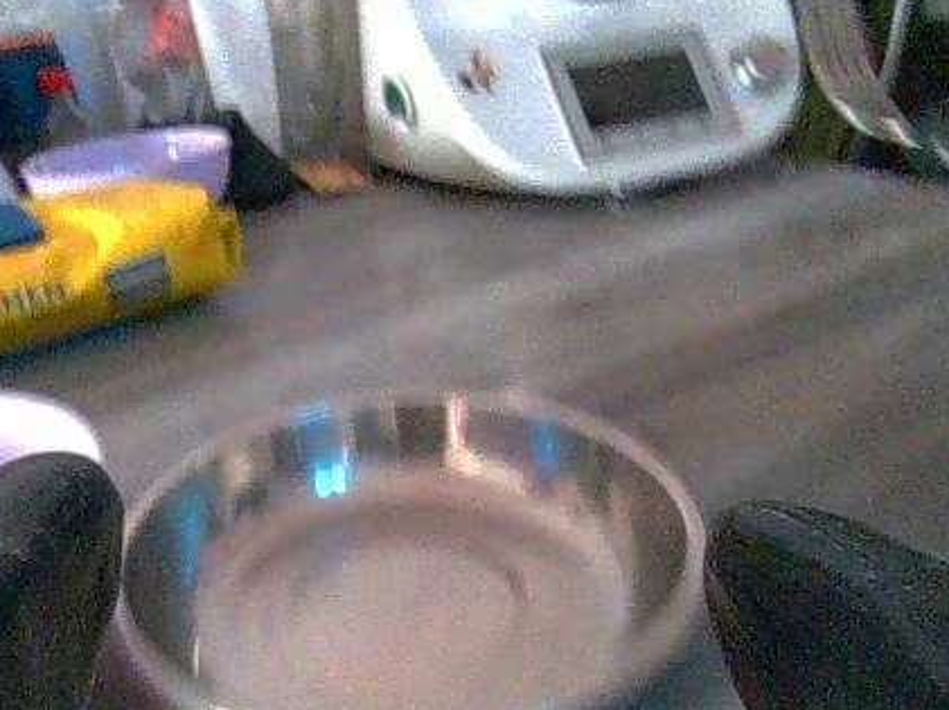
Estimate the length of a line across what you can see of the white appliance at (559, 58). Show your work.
Actual span: about 29.0 cm
Edge pixels: (361, 58), (799, 58)
Span in pixels = 799 - 361 = 438 px
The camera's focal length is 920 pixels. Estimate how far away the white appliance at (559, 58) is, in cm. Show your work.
Distance = focal length * actual span / span in pixels = 920 * 29.0 / 438 = 60.9 cm
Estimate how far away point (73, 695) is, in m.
0.088
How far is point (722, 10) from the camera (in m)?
0.602
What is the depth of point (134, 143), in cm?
62.2
